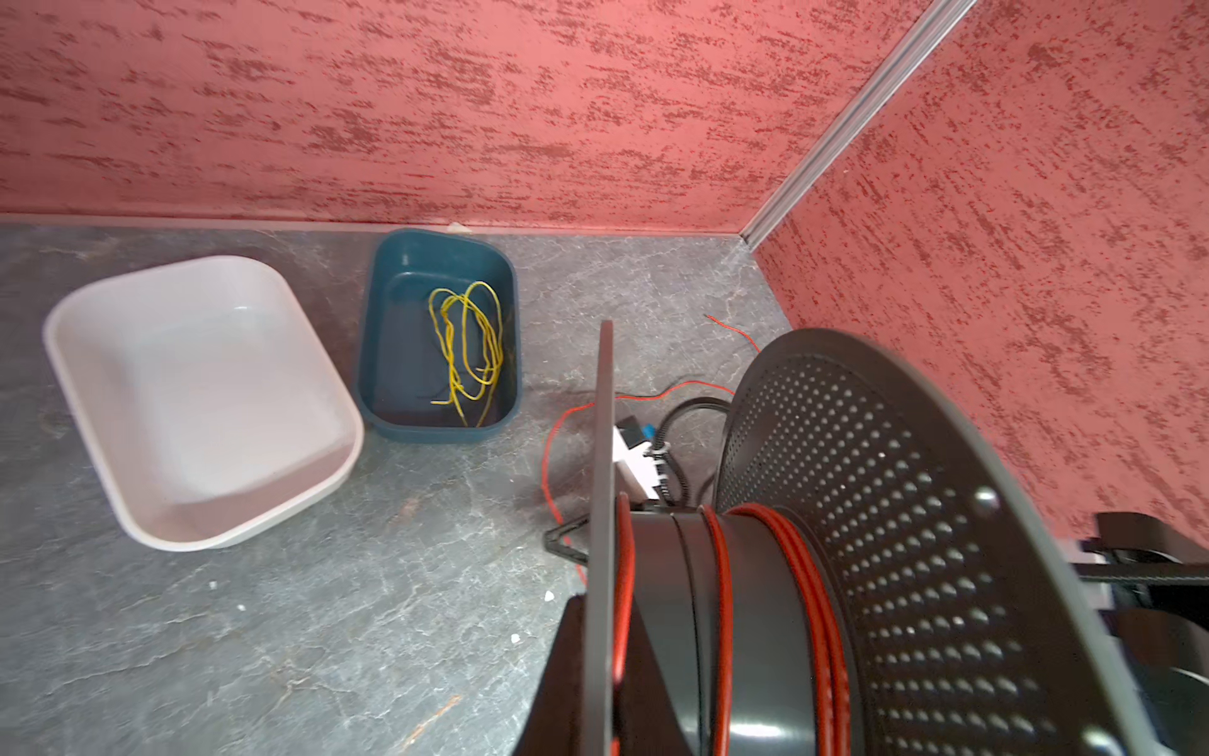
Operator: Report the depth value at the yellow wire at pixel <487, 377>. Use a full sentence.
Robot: The z-distance from the camera to the yellow wire at pixel <487, 377> is 52.5 cm.
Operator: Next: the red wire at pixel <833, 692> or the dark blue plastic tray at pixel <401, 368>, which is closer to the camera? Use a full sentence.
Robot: Between the red wire at pixel <833, 692> and the dark blue plastic tray at pixel <401, 368>, the lens is nearest to the red wire.
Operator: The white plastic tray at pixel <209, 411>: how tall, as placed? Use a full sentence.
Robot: In this pose, the height of the white plastic tray at pixel <209, 411> is 6.1 cm.
